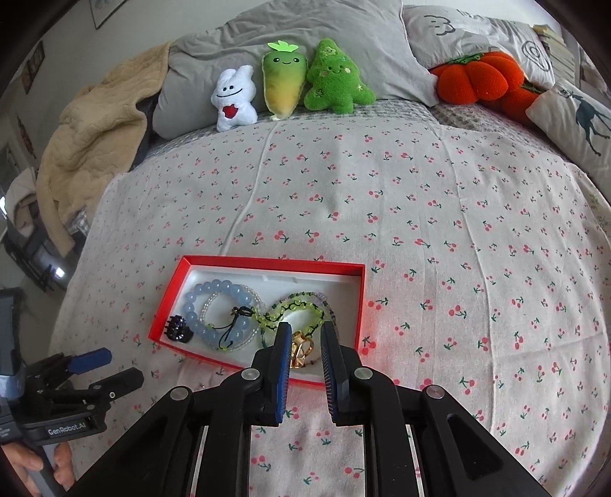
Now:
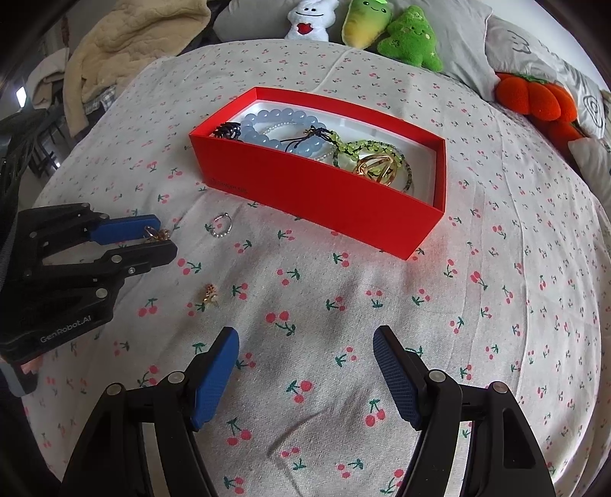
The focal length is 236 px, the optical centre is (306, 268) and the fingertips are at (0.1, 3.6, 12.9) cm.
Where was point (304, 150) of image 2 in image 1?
[235, 336]
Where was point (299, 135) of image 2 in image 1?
[228, 319]
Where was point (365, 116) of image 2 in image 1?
[283, 264]
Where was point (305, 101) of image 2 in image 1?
[228, 261]
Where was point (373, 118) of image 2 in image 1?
[291, 264]
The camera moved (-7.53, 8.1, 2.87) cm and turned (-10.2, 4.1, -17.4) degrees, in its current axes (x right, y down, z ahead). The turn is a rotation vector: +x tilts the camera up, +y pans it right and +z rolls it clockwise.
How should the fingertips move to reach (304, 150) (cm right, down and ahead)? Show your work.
Same point in image 1: (235, 336)
Lens distortion: too large to triangulate
Estimated depth ≈ 14.6 cm
Right of the camera ≈ -0.2 cm
Down from the camera ≈ -8.1 cm
From the fingertips = (right, down, depth) − fingertips = (-0.2, -8.1, 14.6) − (0.1, 3.6, 12.9) = (-0.3, -11.7, 1.7) cm
Between the fingers? no
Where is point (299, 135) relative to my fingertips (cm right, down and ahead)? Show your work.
Same point in image 1: (228, 319)
Lens distortion: too large to triangulate
Estimated depth ≈ 16.3 cm
Right of the camera ≈ -0.6 cm
Down from the camera ≈ -10.4 cm
From the fingertips = (right, down, depth) − fingertips = (-0.6, -10.4, 16.3) − (0.1, 3.6, 12.9) = (-0.7, -14.0, 3.4) cm
Between the fingers? no
